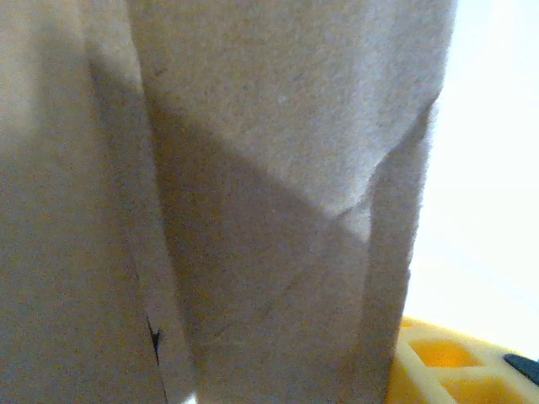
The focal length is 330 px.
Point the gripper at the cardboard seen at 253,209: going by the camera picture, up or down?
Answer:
up
